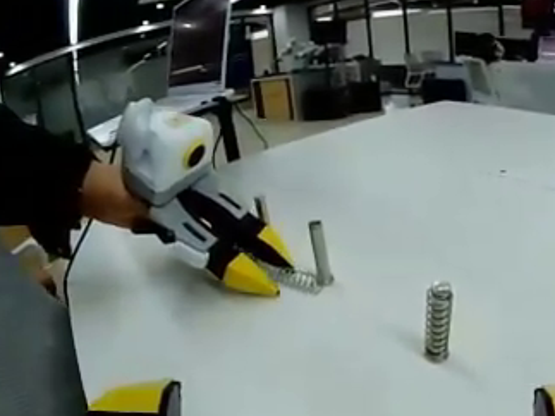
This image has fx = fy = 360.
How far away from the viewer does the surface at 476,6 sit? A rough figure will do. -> 15ft
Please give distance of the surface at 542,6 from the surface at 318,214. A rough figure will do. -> 11ft
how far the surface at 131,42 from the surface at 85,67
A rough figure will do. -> 3ft
